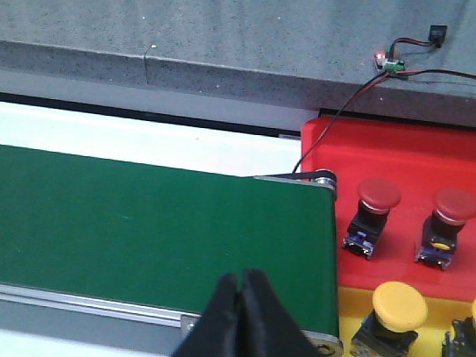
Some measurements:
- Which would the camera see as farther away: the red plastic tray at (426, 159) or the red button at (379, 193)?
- Farther: the red plastic tray
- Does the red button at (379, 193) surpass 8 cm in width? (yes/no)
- no
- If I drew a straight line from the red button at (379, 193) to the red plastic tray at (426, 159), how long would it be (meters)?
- Straight line: 0.195 m.
